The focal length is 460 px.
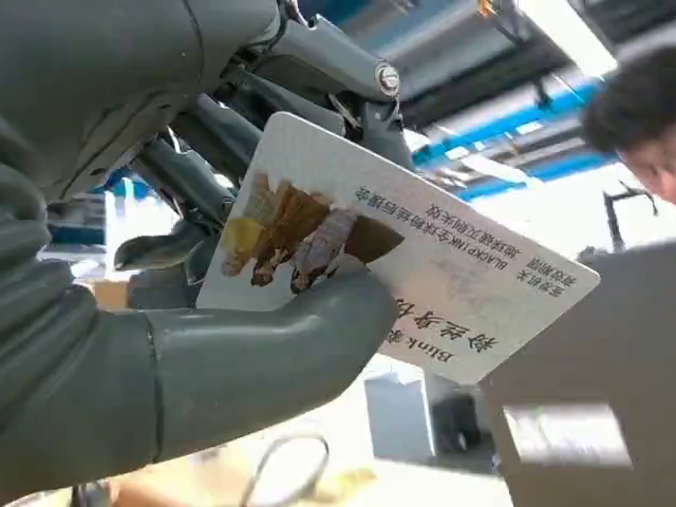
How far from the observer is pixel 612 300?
233mm

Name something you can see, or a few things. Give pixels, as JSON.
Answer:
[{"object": "white printed card", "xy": [425, 265]}]

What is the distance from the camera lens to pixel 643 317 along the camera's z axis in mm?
224

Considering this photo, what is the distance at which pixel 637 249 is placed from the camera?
22.0 cm

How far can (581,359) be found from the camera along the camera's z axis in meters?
0.251

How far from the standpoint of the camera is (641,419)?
0.763ft

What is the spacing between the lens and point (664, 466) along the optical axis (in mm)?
228

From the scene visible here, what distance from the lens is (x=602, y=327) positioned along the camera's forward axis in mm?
240
